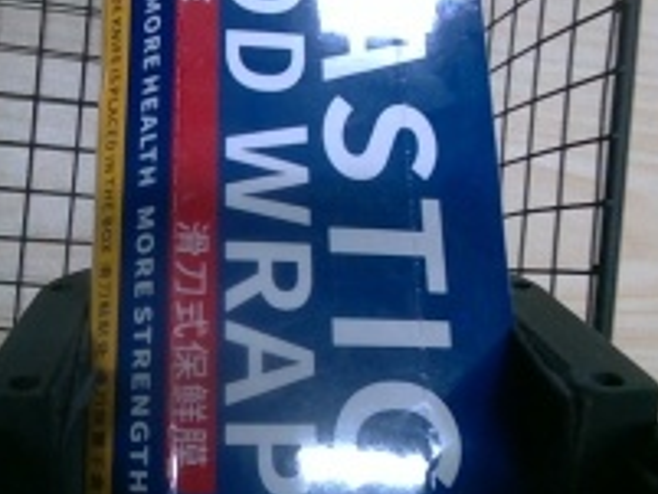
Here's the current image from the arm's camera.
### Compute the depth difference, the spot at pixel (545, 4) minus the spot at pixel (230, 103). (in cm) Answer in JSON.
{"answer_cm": 14.9}

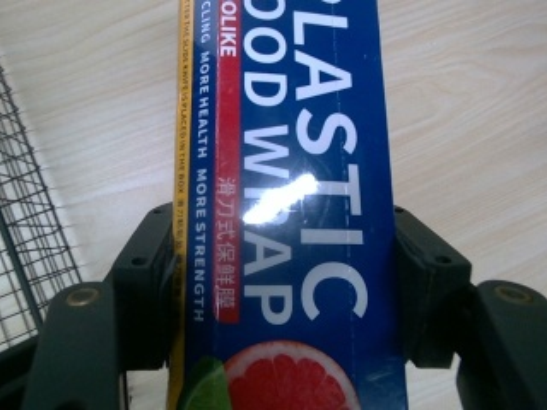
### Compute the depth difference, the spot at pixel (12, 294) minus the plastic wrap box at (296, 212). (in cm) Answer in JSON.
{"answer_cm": 13.7}

